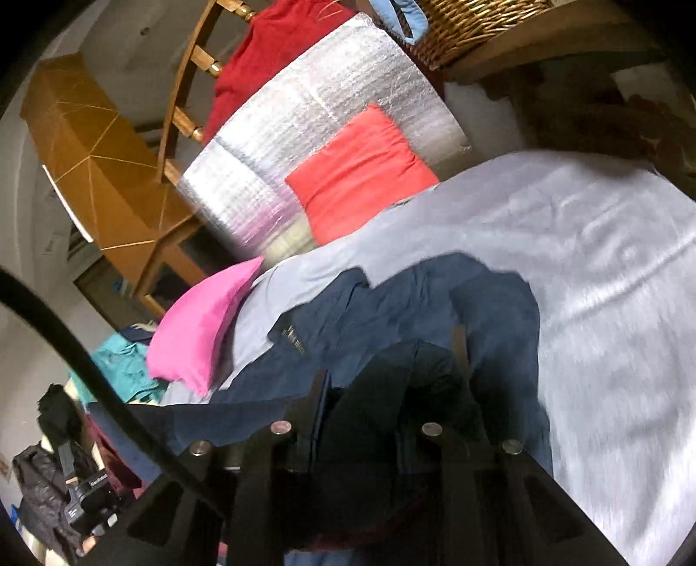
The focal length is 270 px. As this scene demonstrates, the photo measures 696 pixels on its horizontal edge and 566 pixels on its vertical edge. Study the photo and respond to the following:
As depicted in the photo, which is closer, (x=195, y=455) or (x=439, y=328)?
(x=195, y=455)

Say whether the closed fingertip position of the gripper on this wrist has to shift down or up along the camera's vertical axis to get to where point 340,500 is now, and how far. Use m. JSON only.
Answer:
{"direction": "down", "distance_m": 0.022}

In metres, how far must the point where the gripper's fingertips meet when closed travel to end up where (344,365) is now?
0.15

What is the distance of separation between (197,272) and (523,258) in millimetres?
1021

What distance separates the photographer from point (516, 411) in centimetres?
13.1

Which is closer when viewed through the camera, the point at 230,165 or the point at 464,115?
the point at 464,115

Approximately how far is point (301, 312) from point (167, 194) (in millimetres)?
1021

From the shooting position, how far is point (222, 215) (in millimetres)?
933

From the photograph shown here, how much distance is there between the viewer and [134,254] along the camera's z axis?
82.2cm

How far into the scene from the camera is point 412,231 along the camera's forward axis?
442 millimetres

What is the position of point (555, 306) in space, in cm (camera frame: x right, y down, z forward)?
(17.2, 0.0, 17.9)

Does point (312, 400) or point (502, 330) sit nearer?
point (312, 400)

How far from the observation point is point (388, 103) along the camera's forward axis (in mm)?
652

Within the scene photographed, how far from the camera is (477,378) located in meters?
0.16

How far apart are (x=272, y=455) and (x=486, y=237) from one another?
1.066ft

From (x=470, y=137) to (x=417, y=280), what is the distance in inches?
29.05

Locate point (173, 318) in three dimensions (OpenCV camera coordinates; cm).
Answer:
(-48.9, 3.2, 61.3)

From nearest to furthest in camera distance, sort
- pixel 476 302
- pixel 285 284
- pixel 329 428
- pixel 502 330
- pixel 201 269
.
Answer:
pixel 329 428 < pixel 502 330 < pixel 476 302 < pixel 285 284 < pixel 201 269

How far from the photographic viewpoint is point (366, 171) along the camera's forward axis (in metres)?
0.67

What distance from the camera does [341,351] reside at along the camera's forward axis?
0.30 m

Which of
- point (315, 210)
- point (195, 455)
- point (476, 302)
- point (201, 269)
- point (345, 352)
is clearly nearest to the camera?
point (195, 455)

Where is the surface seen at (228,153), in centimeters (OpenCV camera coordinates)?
(-44.7, -55.1, 77.4)

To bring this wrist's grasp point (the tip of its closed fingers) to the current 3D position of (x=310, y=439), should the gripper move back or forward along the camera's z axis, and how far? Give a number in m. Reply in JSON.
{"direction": "back", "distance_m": 0.050}

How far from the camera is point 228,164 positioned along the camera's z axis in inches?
31.58

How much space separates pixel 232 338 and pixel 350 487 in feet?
2.12

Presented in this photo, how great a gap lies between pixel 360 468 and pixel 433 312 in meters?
0.19

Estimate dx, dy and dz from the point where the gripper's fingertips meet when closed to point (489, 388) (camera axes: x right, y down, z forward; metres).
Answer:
(0.088, 0.016, 0.023)
